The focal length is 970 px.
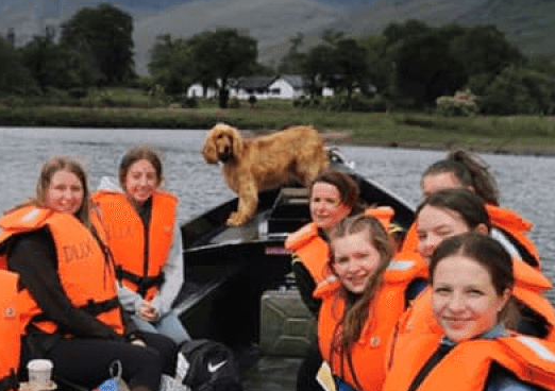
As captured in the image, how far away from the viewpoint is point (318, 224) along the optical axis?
20.7ft

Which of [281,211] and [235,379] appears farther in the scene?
[281,211]

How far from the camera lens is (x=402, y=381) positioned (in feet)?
10.9

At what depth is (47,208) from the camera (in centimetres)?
546

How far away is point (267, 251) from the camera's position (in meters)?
9.20

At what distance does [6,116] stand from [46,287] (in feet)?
250

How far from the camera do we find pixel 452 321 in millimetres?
3141

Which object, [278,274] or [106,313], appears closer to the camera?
[106,313]

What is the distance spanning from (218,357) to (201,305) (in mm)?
1970

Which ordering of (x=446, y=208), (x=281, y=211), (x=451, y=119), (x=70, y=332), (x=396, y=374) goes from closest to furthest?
(x=396, y=374) < (x=446, y=208) < (x=70, y=332) < (x=281, y=211) < (x=451, y=119)

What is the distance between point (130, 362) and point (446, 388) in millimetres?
2597

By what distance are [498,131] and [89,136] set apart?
25.1m

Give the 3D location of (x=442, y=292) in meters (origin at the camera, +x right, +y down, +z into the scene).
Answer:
(0.52, 0.31, 3.17)

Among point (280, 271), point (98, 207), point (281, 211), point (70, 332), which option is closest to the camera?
point (70, 332)

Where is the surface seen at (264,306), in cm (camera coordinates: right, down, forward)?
(-11, 95, 832)

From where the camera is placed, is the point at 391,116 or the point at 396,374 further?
the point at 391,116

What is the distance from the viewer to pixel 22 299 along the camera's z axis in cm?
524

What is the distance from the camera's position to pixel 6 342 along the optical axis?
4.10 metres

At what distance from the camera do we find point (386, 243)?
4833 mm

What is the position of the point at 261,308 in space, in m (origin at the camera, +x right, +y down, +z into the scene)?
(-0.15, 1.01, 8.62)

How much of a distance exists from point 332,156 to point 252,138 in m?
1.30

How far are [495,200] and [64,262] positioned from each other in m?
2.63

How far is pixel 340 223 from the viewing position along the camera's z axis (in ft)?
16.2
